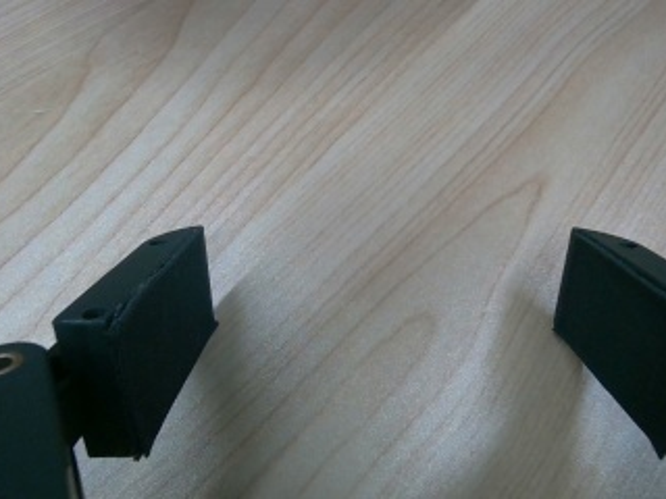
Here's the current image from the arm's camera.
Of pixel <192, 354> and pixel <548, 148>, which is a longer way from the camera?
pixel <548, 148>
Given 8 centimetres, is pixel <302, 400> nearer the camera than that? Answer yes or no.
No.
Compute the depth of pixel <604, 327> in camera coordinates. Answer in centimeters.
7.6
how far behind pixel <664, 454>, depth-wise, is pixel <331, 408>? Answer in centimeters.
3.1
